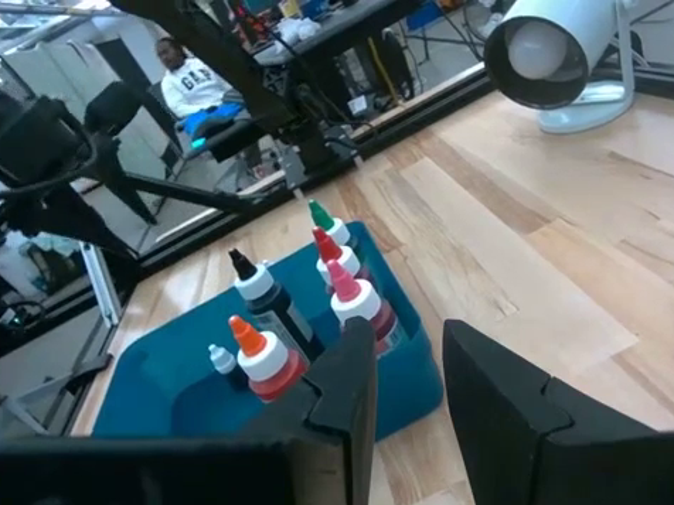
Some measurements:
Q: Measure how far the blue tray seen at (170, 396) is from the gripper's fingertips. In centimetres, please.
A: It's 38.7 centimetres.
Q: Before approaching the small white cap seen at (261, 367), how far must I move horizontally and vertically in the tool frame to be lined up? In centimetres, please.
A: Go 7.0 centimetres to the left and 9.3 centimetres down.
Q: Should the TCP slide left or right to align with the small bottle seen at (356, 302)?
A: Easy: left.
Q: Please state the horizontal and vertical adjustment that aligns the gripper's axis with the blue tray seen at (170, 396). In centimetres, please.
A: The alignment correction needed for the blue tray seen at (170, 396) in the gripper's own frame is 19.2 centimetres to the left and 21.5 centimetres down.
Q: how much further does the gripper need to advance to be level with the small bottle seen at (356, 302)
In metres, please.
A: 0.139 metres from the fingertips.
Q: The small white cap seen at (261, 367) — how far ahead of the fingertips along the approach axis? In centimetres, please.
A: 12.6 centimetres forward.
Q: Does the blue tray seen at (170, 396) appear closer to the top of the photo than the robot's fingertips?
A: No.
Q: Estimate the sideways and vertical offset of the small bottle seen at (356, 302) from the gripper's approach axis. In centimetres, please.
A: The sideways and vertical offset from the gripper's axis to the small bottle seen at (356, 302) is 1.6 centimetres to the left and 5.8 centimetres down.
